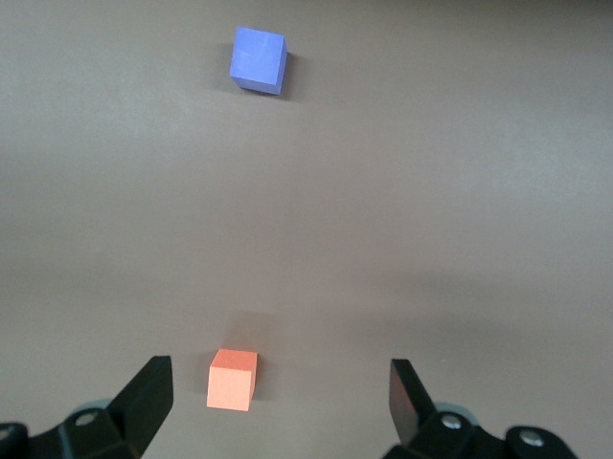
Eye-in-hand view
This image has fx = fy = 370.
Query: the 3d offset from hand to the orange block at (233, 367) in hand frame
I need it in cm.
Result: left 9, down 18, forward 35
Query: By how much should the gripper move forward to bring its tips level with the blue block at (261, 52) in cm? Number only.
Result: 32
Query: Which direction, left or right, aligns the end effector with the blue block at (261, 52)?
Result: left
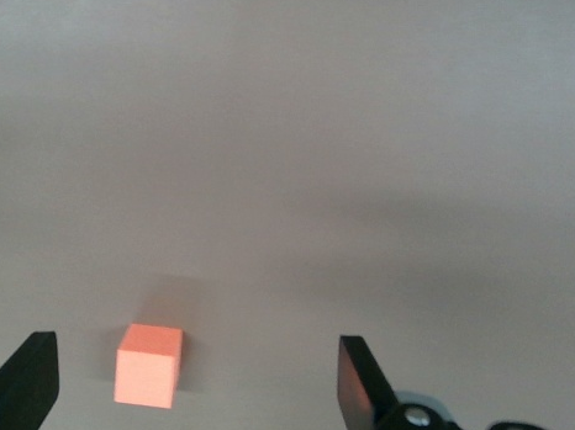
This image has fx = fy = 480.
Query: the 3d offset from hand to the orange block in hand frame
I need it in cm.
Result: left 8, down 17, forward 33
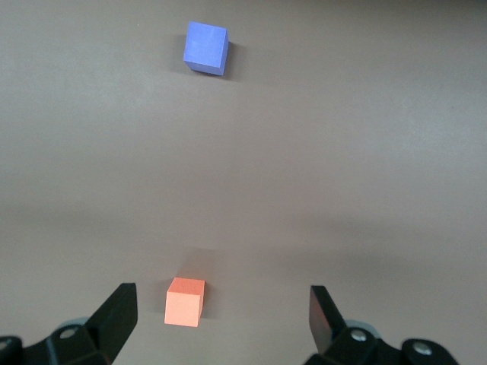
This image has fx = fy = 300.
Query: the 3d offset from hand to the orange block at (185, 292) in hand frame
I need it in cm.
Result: left 9, down 18, forward 35
